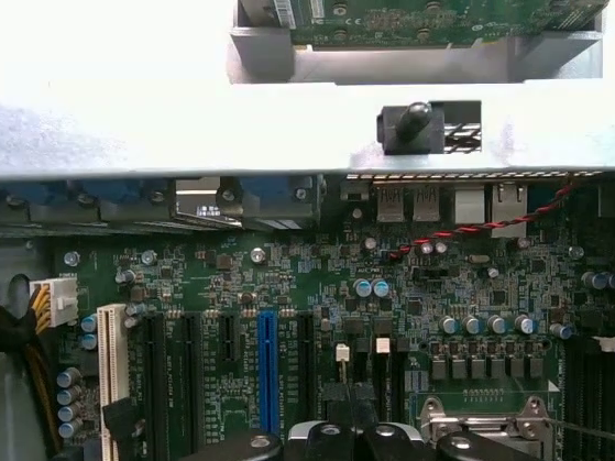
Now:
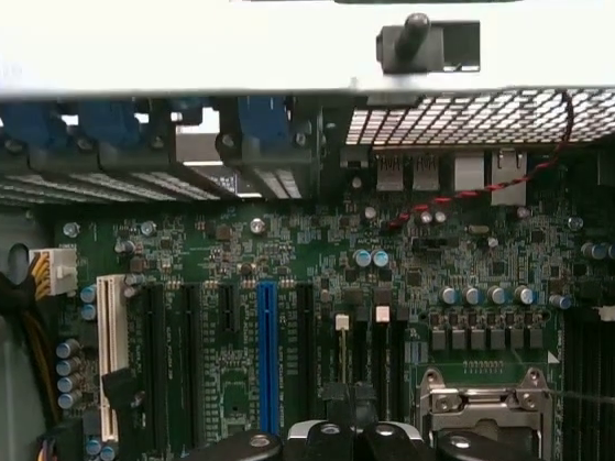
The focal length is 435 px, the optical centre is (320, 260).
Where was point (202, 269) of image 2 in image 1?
[203, 298]
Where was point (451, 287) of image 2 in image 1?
[452, 317]
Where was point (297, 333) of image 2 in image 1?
[298, 362]
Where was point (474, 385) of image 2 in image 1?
[474, 414]
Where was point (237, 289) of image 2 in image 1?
[237, 319]
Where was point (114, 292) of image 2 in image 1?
[115, 322]
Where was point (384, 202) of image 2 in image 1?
[384, 233]
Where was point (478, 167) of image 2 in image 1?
[478, 201]
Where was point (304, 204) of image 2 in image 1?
[304, 234]
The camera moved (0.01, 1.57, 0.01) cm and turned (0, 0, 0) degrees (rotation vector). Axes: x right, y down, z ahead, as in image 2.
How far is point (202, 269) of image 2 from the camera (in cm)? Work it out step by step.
Same point in image 1: (203, 298)
Lens distortion: small
Without the rotation = (203, 298) rotated by (0, 0, 0) degrees = (203, 298)
Disparity in y = 298 - 269 = 29 px
Pixels from centre = 298 - 260 = 38 px
Depth = (focal length · move down - pixels from centre · move ahead) / disparity = (435 · 1.57 - 38 · 0.01) / 29 = (682.95 - 0.38) / 29 = 682.57 / 29 = 23.5 cm
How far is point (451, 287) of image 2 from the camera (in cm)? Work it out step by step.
Same point in image 1: (452, 317)
Lens distortion: small
Without the rotation = (452, 317) rotated by (0, 0, 0) degrees = (452, 317)
Disparity in y = 317 - 287 = 30 px
Pixels from centre = 317 - 260 = 57 px
Depth = (focal length · move down - pixels from centre · move ahead) / disparity = (435 · 1.57 - 57 · 0.01) / 30 = (682.95 - 0.57) / 30 = 682.38 / 30 = 22.7 cm
